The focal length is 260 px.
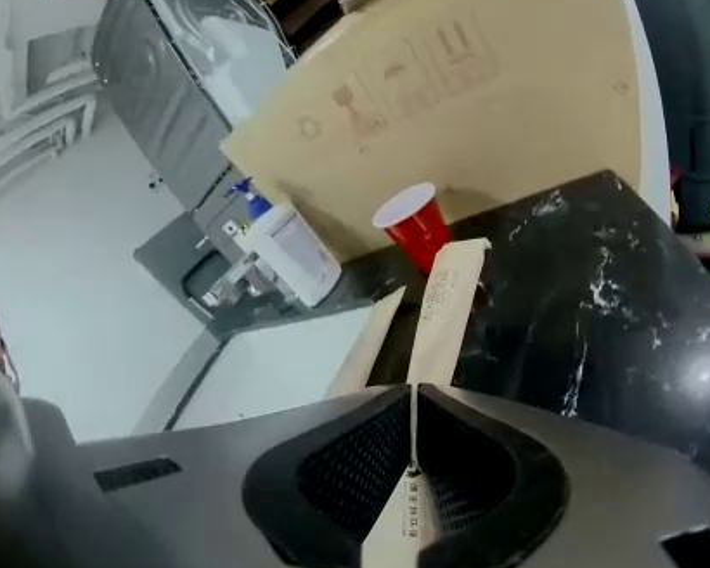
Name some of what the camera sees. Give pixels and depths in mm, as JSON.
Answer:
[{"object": "red cup", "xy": [413, 227], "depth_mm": 240}, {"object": "slim tan toiletry packet", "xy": [442, 303], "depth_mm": 129}, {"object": "black marble counter", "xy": [634, 314], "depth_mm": 102}]

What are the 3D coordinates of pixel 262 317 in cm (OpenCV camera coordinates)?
(-18.3, 6.7, 52.9)

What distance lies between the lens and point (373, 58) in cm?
19.5

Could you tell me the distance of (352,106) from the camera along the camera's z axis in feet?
0.796

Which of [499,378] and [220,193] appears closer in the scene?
[499,378]

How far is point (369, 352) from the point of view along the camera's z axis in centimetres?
24.5

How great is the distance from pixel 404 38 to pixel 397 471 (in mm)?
303

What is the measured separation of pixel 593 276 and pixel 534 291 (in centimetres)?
4.6

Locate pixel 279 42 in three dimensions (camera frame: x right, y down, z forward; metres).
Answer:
(-0.331, -0.857, 0.748)

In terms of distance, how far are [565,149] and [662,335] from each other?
211 millimetres

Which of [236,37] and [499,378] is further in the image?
[236,37]

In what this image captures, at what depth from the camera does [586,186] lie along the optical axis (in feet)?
0.631

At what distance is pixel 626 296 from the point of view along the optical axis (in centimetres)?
11.1

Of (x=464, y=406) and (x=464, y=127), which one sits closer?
(x=464, y=406)

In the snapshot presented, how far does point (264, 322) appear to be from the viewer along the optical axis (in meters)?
0.501

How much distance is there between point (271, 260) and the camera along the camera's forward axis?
0.371 meters

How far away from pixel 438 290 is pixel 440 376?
46 millimetres

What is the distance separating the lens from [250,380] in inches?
15.50
